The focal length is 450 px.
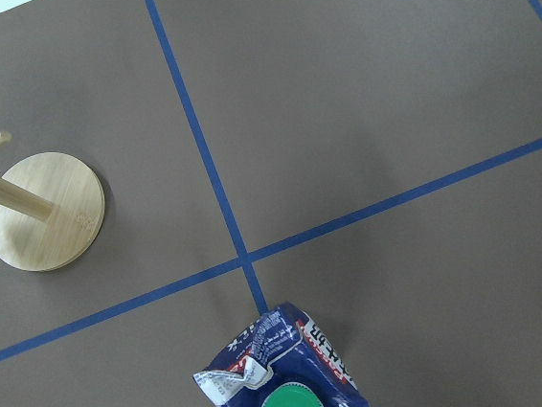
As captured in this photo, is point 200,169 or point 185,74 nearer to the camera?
point 200,169

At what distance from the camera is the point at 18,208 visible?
409 millimetres

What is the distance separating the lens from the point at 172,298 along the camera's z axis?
43.7cm

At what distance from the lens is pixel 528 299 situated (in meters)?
0.417

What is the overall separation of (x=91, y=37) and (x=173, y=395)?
40.7cm

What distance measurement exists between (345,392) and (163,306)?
0.805 ft

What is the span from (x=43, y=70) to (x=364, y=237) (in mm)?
409

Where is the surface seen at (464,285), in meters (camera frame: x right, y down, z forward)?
(0.182, 0.077, 0.423)

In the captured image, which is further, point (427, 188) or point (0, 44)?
point (0, 44)

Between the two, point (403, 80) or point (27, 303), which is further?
point (403, 80)

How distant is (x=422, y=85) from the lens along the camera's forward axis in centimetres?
47.7

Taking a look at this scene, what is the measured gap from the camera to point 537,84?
18.47 inches

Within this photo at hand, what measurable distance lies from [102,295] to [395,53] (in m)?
0.400

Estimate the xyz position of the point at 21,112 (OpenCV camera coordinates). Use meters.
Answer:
(-0.284, -0.104, 0.499)

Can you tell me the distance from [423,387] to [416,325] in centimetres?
5.4

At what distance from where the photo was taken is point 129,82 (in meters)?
0.500

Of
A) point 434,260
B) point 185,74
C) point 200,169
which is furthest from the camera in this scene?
point 185,74

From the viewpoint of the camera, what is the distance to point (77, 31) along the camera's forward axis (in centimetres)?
52.2

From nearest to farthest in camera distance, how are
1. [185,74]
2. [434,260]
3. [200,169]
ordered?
1. [434,260]
2. [200,169]
3. [185,74]

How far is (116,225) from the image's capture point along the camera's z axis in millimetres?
459

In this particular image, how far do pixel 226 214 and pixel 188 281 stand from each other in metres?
0.076

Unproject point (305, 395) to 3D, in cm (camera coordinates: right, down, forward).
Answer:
(1.8, 9.9, 22.9)

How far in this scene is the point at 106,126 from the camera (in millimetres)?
488
